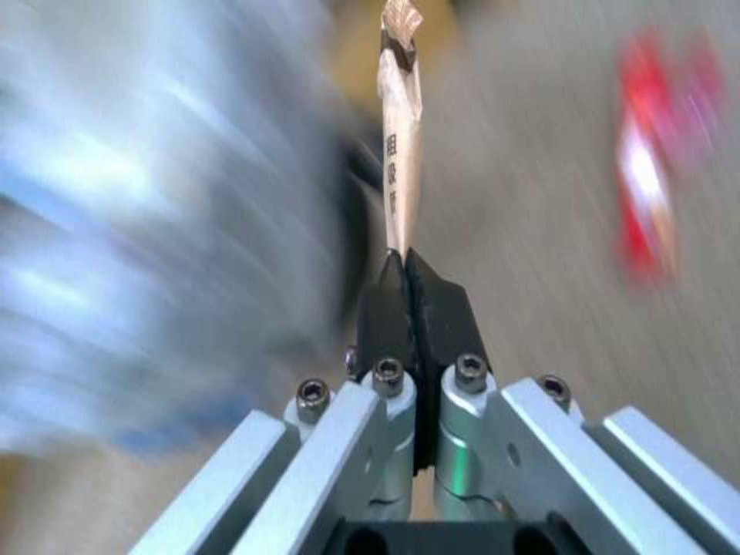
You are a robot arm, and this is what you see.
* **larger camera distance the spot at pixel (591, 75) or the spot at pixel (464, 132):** The spot at pixel (464, 132).
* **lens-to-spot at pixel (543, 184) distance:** 45.0 cm.
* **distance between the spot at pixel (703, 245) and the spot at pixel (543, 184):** 16.0 cm.
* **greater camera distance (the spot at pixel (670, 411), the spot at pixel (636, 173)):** The spot at pixel (636, 173).
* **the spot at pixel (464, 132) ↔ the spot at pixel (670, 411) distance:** 36.3 cm.
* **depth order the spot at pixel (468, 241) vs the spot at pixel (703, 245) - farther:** The spot at pixel (468, 241).
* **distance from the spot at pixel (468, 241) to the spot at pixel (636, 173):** 18.6 cm.
